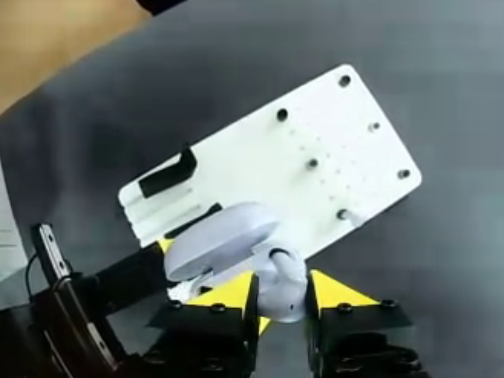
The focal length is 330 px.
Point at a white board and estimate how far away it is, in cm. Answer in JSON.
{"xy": [330, 166], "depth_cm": 33.6}
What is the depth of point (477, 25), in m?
0.393
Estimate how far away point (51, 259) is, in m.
0.122
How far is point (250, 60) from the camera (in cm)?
36.0
